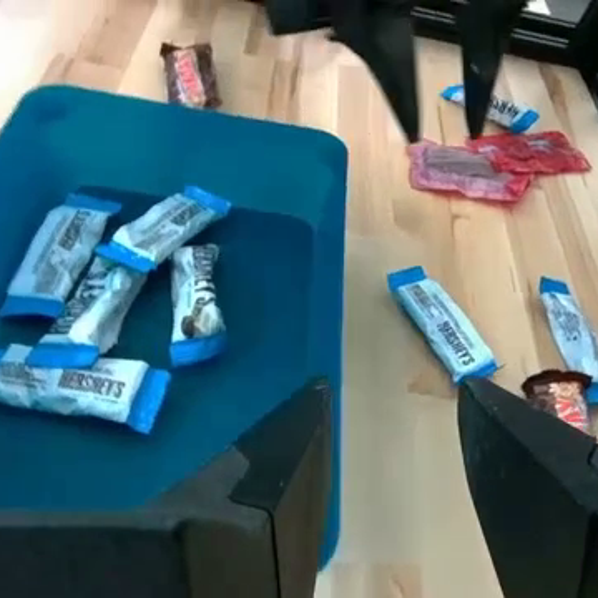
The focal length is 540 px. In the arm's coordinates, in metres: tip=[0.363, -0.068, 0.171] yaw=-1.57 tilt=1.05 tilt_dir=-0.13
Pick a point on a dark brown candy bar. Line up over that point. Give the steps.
Dark brown candy bar: pixel (186, 60)
Going straight down, the gripper lands at: (287, 586)
Error right in the image: about -0.113 m
Error up in the image: about 0.366 m
Image right, in the arm's axes = (cos(yaw), sin(yaw)) = (cos(-1.57), sin(-1.57)) = (0.001, -1.000)
Image up, in the arm's axes = (-sin(yaw), cos(yaw)) = (1.000, 0.001)
Move = error right * image right + error up * image up = -0.113 * (0.001, -1.000) + 0.366 * (1.000, 0.001) = (0.366, 0.113) m
Target = tip + move = (0.363, -0.068) + (0.366, 0.113) = (0.729, 0.045) m
Distance to move = sqrt(0.366^2 + 0.113^2) = 0.383 m
Lined up before moving (within 0.02 m)? 0.383 >= 0.02, so no
